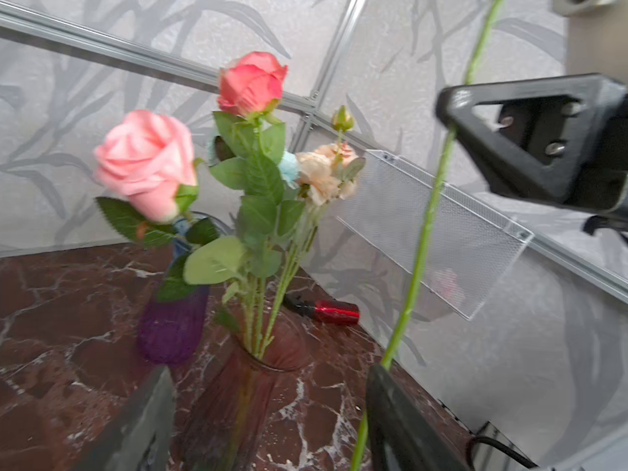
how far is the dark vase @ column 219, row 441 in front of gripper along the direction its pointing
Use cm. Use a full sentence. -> Measured along the approach axis, the fingertips are short of the dark vase @ column 219, row 441 by 17.0 centimetres.
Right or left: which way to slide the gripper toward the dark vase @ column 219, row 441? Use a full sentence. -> Aligning the TCP with the dark vase @ column 219, row 441 requires a shift to the left.
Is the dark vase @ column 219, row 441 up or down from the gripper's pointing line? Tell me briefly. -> The gripper should go down.
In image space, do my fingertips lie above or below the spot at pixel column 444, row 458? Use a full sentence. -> In the shot, the fingertips are above the spot at pixel column 444, row 458.
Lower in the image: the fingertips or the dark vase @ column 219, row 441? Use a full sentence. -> The dark vase @ column 219, row 441 is lower in the image.
